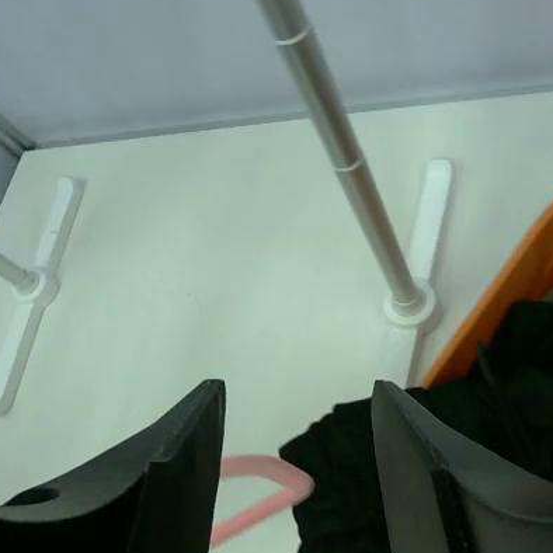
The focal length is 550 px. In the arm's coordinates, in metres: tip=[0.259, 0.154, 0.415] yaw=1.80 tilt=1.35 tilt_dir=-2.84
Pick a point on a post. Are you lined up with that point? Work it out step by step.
Post: at (280, 3)
Where the gripper would land if lowered vertically: (446, 536)
Gap right in the picture: about -0.017 m
Gap up in the picture: about 0.210 m
Picture right, in the arm's axes = (cos(yaw), sin(yaw)) = (cos(1.80), sin(1.80)) = (-0.227, 0.974)
Picture up, in the arm's axes = (-sin(yaw), cos(yaw)) = (-0.974, -0.227)
Move = gap right * picture right + gap up * picture up = -0.017 * (-0.227, 0.974) + 0.210 * (-0.974, -0.227) = (-0.201, -0.064) m
Goal = tip + move = (0.259, 0.154) + (-0.201, -0.064) = (0.058, 0.090) m
Distance to move = sqrt((-0.201)^2 + (-0.064)^2) = 0.211 m
Lined up (within 0.02 m)? 0.211 >= 0.02, so no
